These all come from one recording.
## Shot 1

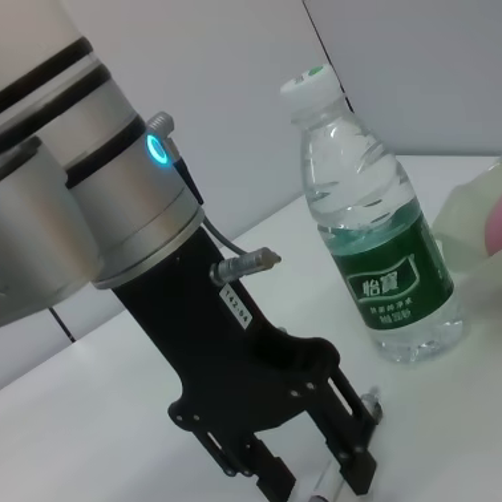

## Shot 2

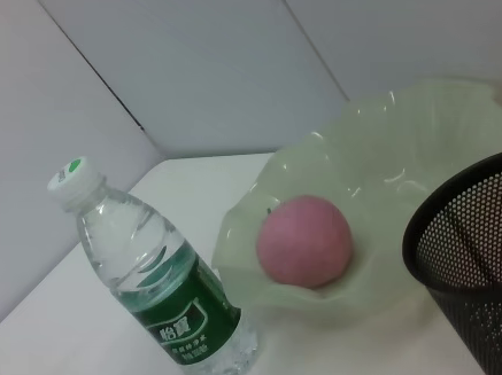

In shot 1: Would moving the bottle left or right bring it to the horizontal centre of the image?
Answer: Left.
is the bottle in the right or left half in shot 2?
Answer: Left.
